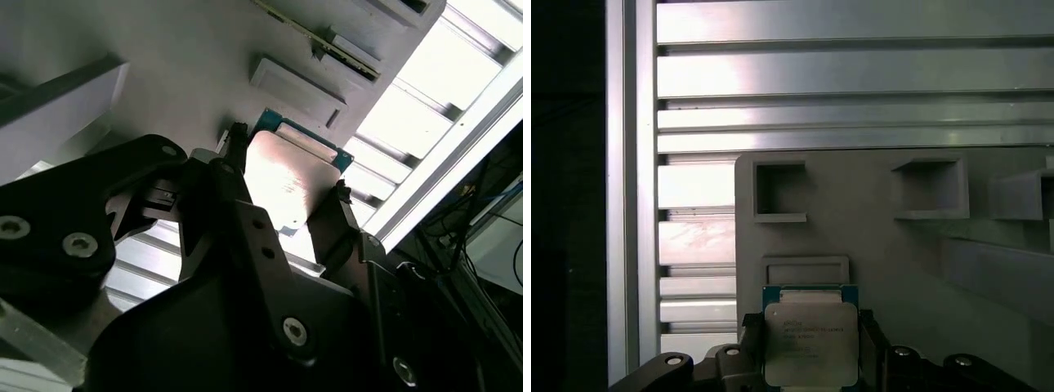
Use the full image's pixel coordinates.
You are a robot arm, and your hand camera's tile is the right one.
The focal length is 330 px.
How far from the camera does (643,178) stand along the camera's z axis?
0.231 metres

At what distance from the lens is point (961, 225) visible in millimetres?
223

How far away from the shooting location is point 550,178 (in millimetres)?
1057

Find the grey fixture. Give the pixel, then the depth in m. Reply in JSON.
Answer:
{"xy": [891, 269], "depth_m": 0.222}

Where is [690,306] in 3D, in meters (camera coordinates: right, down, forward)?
(-0.071, 0.076, 0.228)

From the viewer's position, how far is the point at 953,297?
0.221 meters

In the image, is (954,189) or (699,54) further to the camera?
(699,54)

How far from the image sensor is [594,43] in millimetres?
1057

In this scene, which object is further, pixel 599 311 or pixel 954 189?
pixel 599 311

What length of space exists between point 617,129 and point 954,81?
245 mm

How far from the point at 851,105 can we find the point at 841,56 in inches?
1.41

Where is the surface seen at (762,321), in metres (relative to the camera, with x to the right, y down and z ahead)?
(-0.013, 0.056, 0.148)

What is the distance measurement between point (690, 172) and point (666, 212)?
0.111 feet

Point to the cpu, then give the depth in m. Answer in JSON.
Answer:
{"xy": [809, 347], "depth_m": 0.147}

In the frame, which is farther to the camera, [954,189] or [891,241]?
[891,241]

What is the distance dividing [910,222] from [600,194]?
42.91 inches

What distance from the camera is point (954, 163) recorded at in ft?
0.620

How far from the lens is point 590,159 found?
1.056 meters

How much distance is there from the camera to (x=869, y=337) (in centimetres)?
12.9
